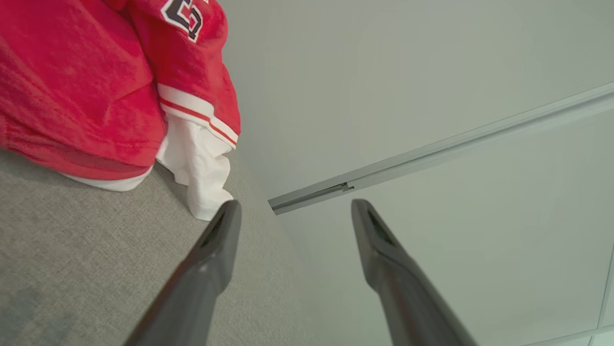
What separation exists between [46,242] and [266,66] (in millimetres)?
610

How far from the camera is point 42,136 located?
125 mm

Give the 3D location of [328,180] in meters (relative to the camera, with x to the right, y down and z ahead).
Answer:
(0.062, 0.022, 0.812)

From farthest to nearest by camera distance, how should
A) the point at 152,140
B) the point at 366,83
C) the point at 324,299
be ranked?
the point at 324,299 > the point at 366,83 > the point at 152,140

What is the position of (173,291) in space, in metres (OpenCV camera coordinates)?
(-0.033, 0.030, 0.066)

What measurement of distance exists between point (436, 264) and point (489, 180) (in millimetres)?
340

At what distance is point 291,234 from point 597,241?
103.6 centimetres

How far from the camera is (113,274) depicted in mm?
164

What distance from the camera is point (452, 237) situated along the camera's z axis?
901mm

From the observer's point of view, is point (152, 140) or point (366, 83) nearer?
point (152, 140)

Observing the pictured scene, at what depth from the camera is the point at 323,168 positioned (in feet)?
2.603

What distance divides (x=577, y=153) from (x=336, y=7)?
2.551ft

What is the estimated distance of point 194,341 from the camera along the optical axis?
0.063m

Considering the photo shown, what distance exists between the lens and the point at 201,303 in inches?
2.68

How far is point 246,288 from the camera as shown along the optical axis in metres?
0.298

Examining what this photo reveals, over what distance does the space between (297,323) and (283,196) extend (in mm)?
475

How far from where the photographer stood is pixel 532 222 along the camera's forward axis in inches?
34.18

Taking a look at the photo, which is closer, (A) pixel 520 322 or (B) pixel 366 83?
(B) pixel 366 83

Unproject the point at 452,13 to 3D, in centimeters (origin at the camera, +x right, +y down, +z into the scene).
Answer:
(32.0, -35.1, 62.2)

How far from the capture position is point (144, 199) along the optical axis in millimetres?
207

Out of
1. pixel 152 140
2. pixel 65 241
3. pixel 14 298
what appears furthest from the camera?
pixel 152 140

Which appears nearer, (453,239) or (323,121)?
(323,121)

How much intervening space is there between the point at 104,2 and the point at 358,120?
0.626m
